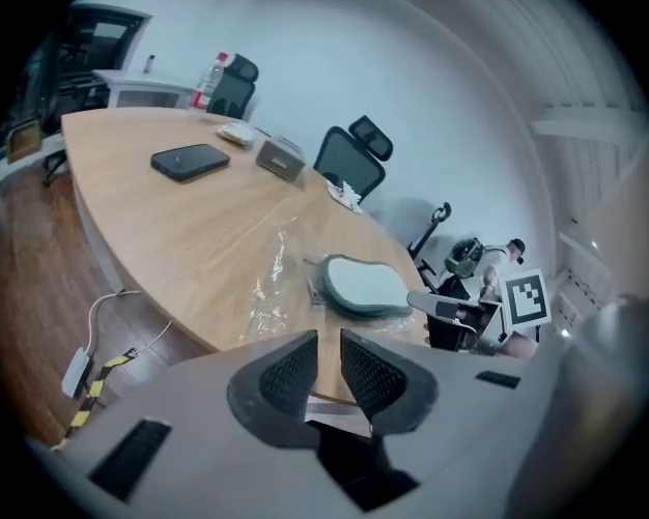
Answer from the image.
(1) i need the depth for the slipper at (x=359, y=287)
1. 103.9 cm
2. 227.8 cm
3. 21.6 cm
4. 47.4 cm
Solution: 3
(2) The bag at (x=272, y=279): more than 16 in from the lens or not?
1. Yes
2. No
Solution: 2
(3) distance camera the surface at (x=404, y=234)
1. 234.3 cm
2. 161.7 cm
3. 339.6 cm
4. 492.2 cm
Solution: 2
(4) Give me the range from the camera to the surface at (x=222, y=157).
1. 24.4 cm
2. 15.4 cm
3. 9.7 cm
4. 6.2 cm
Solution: 1
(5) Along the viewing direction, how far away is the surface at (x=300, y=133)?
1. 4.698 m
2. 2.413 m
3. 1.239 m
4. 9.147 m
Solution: 3
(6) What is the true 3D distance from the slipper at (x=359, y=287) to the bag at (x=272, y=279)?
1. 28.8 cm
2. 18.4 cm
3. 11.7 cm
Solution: 3
